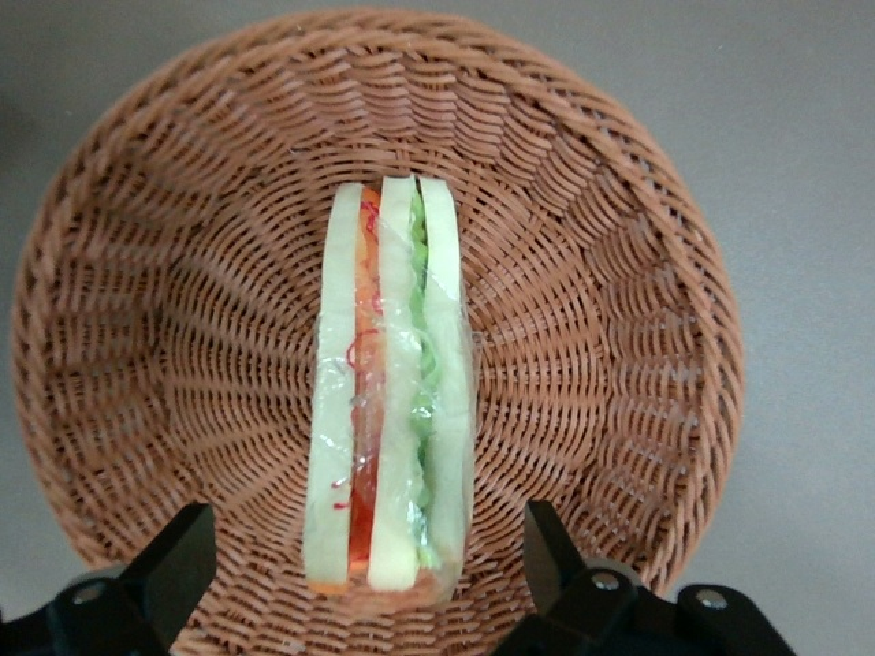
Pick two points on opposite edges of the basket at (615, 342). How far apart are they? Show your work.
True span ≈ 28.3 cm
Edge pixels: (12, 332), (738, 332)
Span in pixels = 738 − 12 = 726 px
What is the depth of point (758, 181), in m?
0.239
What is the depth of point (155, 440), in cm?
25.8
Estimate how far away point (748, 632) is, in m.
0.090
